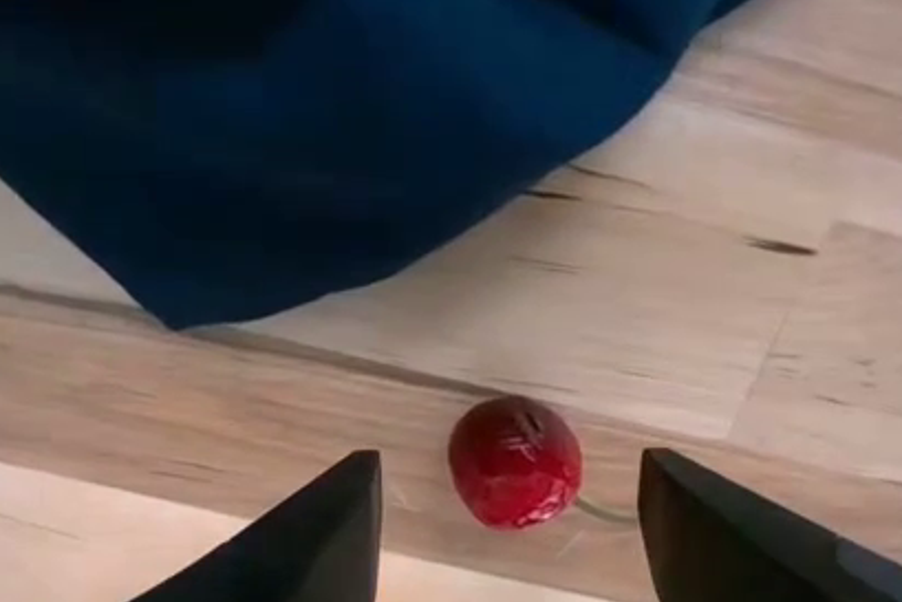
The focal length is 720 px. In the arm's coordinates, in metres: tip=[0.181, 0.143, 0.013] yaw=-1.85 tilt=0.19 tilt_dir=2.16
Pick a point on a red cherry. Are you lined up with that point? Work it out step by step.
Red cherry: pixel (514, 450)
Where the gripper would land: (525, 430)
Error right in the image: about -0.001 m
Error up in the image: about -0.002 m
Image right, in the arm's axes = (cos(yaw), sin(yaw)) = (cos(-1.85), sin(-1.85)) = (-0.276, -0.961)
Image up, in the arm's axes = (-sin(yaw), cos(yaw)) = (0.961, -0.276)
Move = error right * image right + error up * image up = -0.001 * (-0.276, -0.961) + (-0.002) * (0.961, -0.276) = (-0.002, 0.002) m
Target = tip + move = (0.181, 0.143) + (-0.002, 0.002) = (0.179, 0.145) m
Distance to move = sqrt((-0.002)^2 + 0.002^2) = 0.003 m
Lined up (within 0.02 m)? 0.003 < 0.02, so yes
